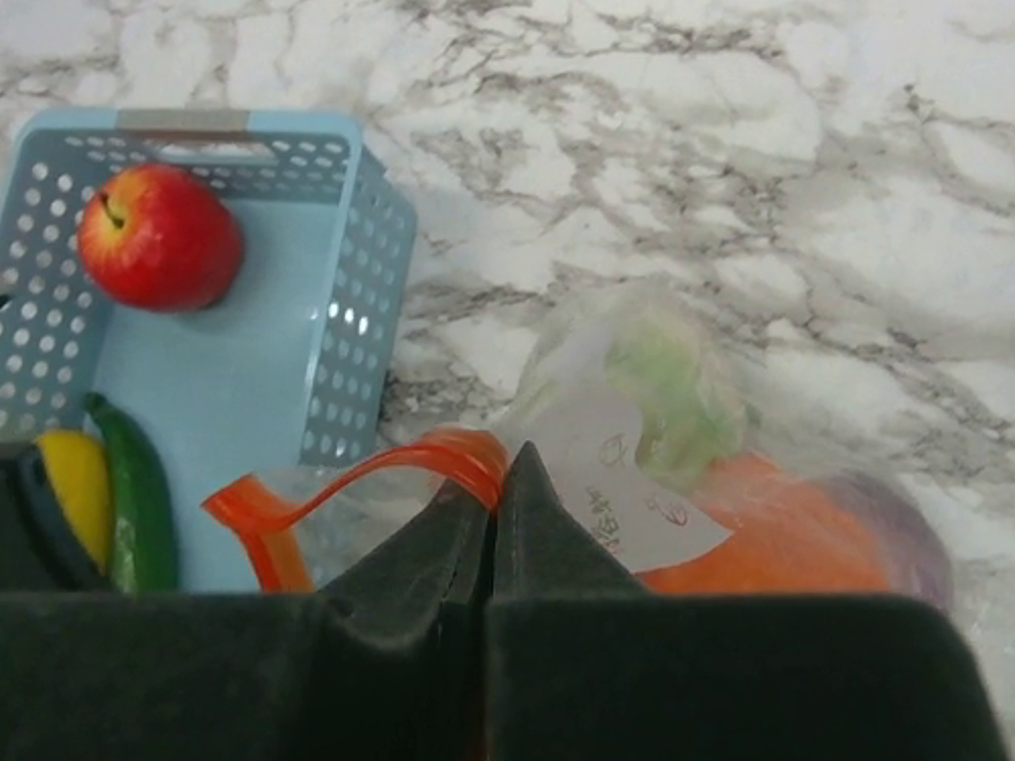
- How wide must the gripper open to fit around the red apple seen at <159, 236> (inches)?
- 3.0 in
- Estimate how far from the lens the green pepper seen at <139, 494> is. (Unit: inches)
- 16.6 in
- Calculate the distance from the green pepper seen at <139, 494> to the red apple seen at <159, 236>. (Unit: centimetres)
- 13.8 cm
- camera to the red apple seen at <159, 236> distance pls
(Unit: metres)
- 0.401 m
